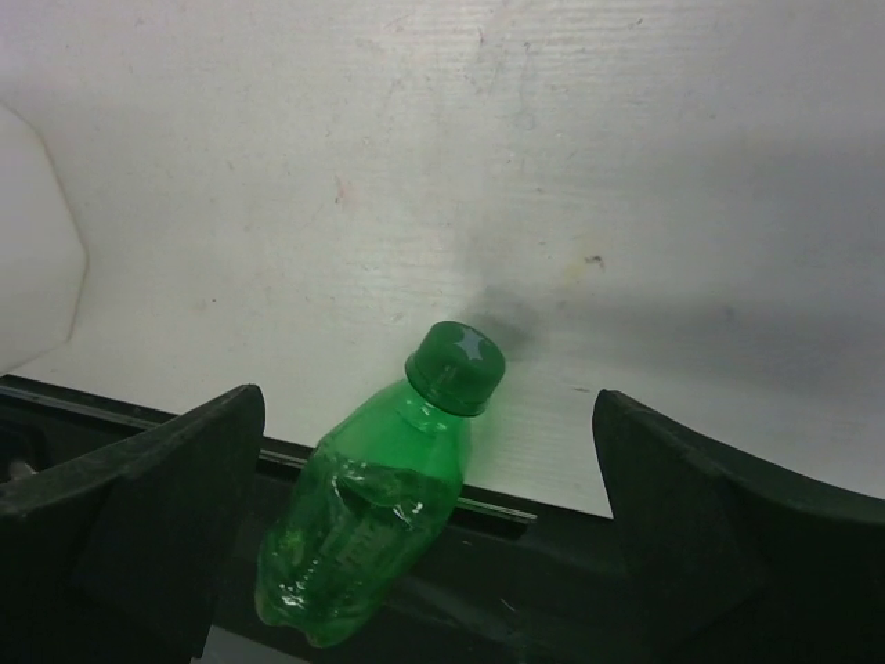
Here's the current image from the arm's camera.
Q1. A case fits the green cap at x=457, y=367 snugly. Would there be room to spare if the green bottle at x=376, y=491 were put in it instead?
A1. no

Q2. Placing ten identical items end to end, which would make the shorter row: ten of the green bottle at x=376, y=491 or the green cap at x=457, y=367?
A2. the green cap

